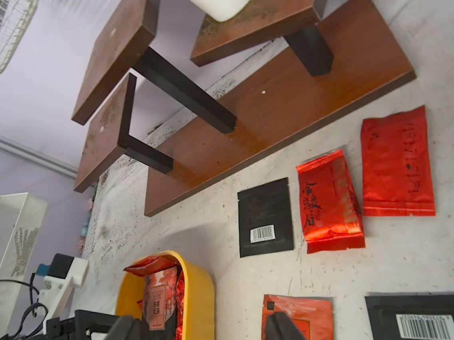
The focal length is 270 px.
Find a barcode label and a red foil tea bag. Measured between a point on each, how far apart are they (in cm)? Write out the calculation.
Barcode label: pixel (421, 327), depth ≈ 21.0 cm
Red foil tea bag: pixel (331, 214), depth ≈ 27.3 cm
Offset in the image plane ≈ 8.4 cm
Depth offset = 27.3 - 21.0 = 6.3 cm
Straight-line distance = √(offset in the image plane² + depth offset²) = √(8.4² + 6.3²) = 10.5 cm
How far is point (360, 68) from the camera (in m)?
0.311
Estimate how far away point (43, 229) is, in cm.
78.8
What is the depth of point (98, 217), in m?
0.760
